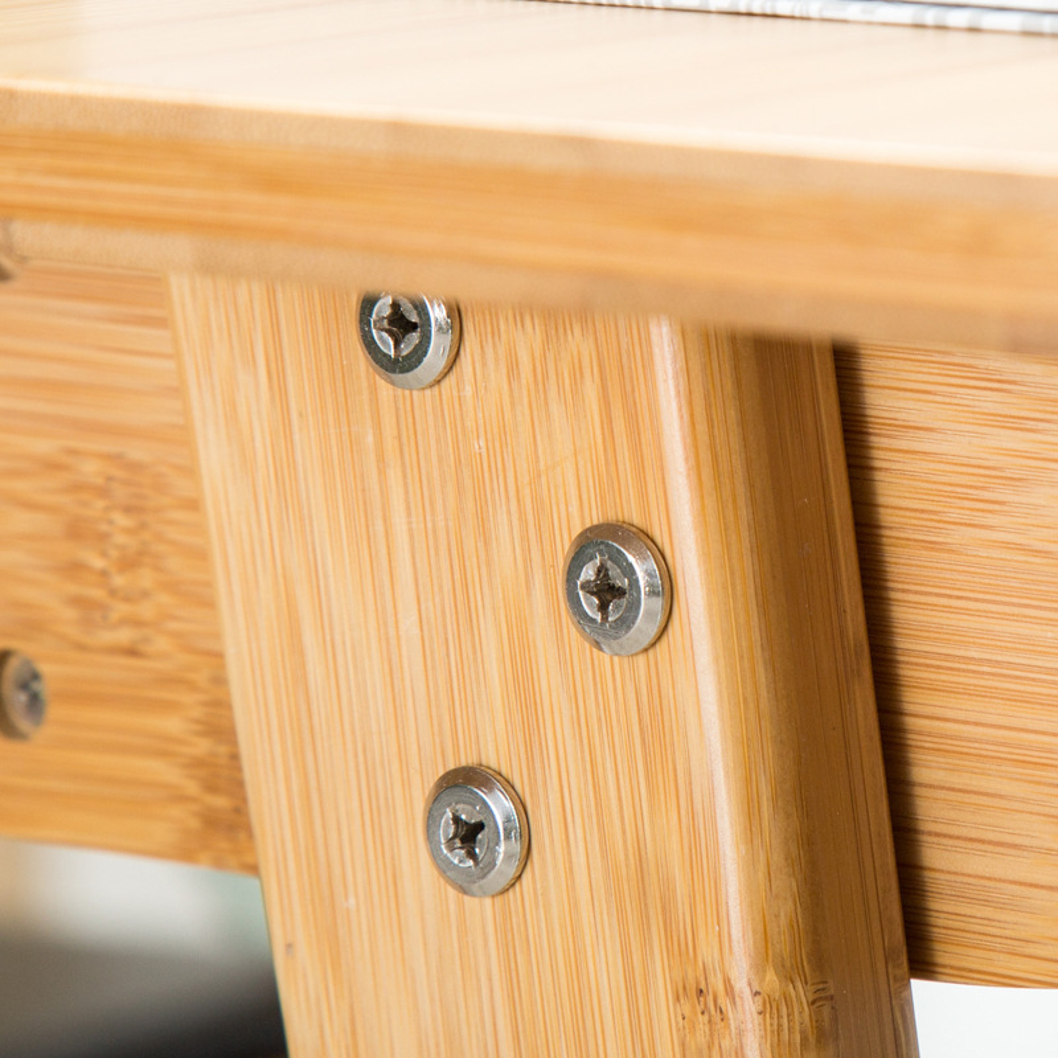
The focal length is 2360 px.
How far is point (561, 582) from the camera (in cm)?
21.4
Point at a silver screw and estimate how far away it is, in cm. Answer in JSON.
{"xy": [476, 831], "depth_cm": 22.4}
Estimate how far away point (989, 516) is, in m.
0.221
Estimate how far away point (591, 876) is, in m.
0.219
